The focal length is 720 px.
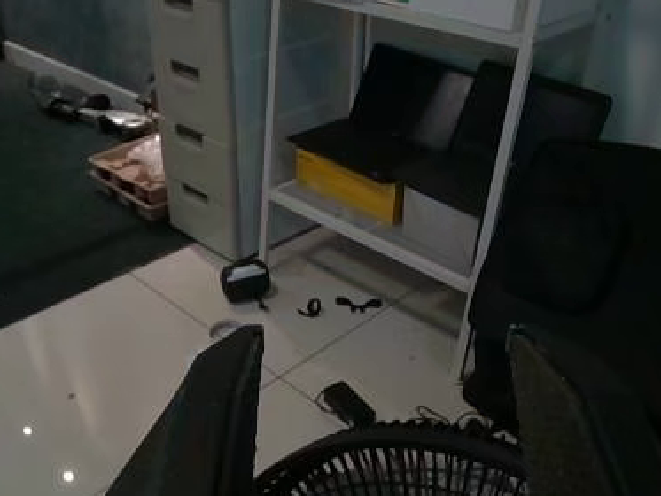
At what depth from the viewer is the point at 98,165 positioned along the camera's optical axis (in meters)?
1.85

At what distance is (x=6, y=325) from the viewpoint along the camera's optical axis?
1409 millimetres

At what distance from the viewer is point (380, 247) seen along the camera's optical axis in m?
1.35

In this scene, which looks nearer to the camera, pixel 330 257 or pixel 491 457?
pixel 491 457

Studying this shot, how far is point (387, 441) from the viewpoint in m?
0.48

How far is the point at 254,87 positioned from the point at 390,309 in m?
0.53

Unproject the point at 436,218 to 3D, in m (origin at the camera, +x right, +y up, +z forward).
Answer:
(0.190, 0.053, 1.280)

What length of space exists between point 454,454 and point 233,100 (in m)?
1.05

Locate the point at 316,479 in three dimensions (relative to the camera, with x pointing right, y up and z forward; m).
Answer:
(-0.009, -0.161, 0.500)

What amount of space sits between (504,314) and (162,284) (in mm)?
760

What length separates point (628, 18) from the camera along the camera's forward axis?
1.23m

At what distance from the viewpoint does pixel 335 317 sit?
1.47m

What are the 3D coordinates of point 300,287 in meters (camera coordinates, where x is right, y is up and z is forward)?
(-0.063, -0.085, 1.559)

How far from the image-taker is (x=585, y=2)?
114.7cm

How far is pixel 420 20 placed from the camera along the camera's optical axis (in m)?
1.14

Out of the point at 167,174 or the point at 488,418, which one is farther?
the point at 167,174

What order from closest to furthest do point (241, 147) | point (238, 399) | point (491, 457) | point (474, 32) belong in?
point (238, 399) < point (491, 457) < point (474, 32) < point (241, 147)

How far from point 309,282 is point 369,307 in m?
0.15

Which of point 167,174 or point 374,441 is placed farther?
point 167,174

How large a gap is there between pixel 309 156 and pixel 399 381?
47.7cm

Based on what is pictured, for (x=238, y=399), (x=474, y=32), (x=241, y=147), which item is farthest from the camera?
(x=241, y=147)

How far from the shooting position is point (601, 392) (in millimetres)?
86
